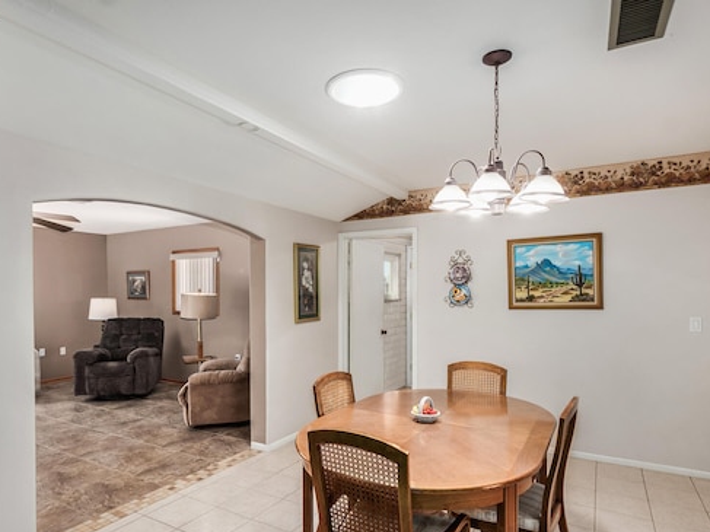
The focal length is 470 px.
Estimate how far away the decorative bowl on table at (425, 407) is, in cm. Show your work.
Edges: (410, 412), (440, 412)
True size ≈ 15.4 cm
Size in the image = 440 - 410 = 30 px
Depth = focal length × true size / size in the image = 470 × 15.4 / 30 = 241.3 cm
